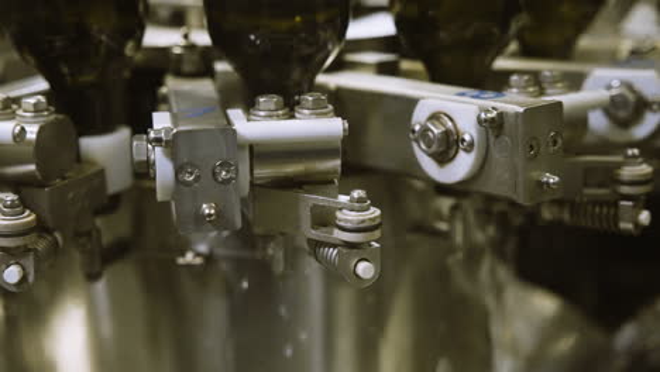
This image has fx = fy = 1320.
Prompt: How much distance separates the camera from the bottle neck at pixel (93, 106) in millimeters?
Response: approx. 569 mm

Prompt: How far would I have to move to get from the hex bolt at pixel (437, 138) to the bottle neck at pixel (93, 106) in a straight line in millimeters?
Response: approx. 153 mm

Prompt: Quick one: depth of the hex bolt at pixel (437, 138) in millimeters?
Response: approx. 521 mm

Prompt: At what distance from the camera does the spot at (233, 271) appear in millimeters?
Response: approx. 584 mm

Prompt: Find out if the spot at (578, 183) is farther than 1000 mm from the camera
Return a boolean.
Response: false

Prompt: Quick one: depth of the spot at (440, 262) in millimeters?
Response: approx. 611 mm

